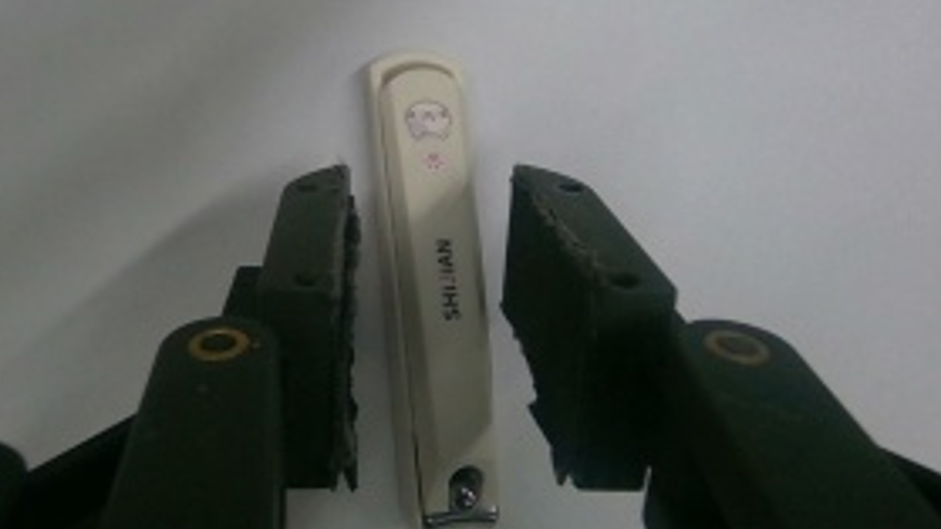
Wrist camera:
**Question:** Give your best guess for how wide the cream metal nail clipper is.
**Answer:** 1.4 centimetres

**Question:** the depth at the cream metal nail clipper?
(A) 10.7 centimetres (B) 3.0 centimetres (C) 5.6 centimetres
**Answer:** A

**Question:** I'd like the real length of the cream metal nail clipper, please.
(A) 3.6 centimetres (B) 7.3 centimetres
**Answer:** B

